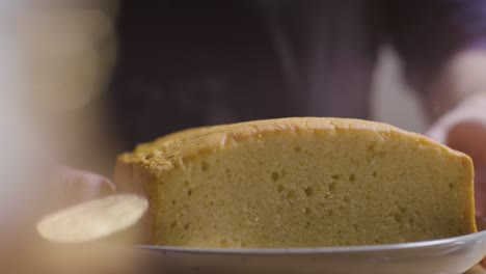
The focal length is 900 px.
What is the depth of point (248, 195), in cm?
45.2
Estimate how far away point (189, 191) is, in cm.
44.2
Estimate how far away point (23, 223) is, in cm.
42.1
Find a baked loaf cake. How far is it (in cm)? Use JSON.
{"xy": [301, 186], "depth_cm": 45.8}
